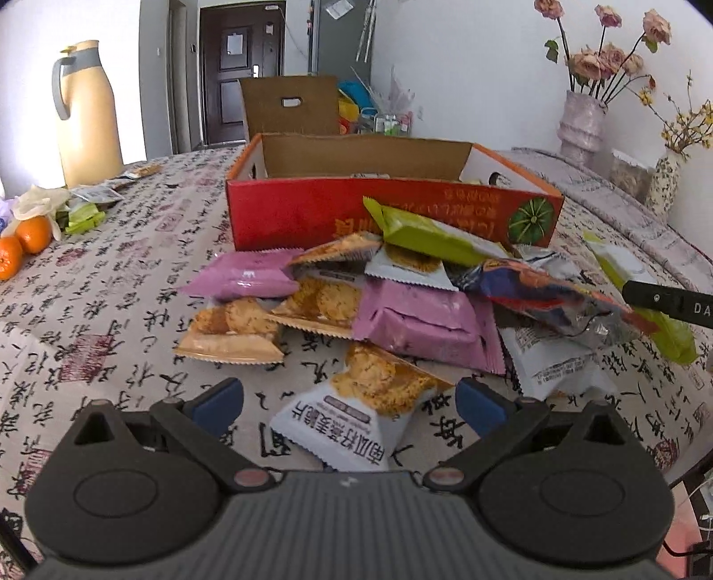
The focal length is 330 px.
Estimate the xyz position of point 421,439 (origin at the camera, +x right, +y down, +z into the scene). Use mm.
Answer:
(35, 70, 153)

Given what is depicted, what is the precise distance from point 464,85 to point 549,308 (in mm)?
1632

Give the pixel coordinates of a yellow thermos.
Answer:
(87, 116)

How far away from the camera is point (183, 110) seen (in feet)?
9.963

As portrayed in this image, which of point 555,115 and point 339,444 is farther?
point 555,115

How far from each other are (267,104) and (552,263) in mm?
1145

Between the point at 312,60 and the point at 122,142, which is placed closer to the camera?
the point at 122,142

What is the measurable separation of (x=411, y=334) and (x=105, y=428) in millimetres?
152

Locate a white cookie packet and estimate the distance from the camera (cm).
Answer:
[352, 415], 13.4 cm

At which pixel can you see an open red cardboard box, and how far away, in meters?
(312, 210), 0.261 meters

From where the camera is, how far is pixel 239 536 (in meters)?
0.042

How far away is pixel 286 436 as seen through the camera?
140 mm

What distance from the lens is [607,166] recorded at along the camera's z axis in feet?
2.146

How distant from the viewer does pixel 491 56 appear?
106.2 centimetres

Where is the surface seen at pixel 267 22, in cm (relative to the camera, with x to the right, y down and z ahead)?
(-111.7, -370.4, 324.5)

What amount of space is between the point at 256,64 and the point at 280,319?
484.8 cm

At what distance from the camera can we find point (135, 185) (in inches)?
18.23

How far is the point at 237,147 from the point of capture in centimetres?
64.9

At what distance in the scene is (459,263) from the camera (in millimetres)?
256

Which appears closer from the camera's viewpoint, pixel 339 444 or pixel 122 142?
pixel 339 444
